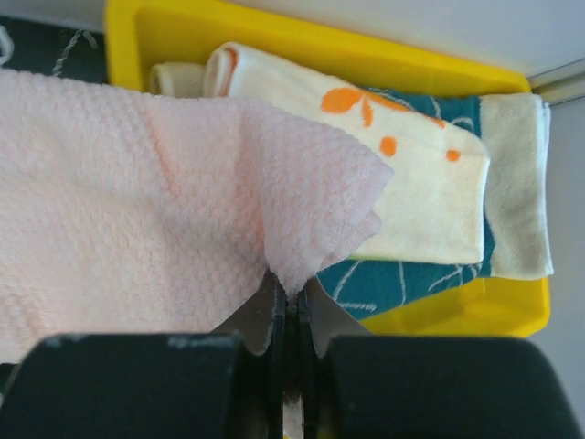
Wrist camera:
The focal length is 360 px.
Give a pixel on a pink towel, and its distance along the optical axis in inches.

<138, 202>, 5.5 in

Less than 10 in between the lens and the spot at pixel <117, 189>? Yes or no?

yes

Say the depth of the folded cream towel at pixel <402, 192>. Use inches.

10.9

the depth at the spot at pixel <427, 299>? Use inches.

13.6

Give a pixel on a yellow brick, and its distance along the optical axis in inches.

not in view

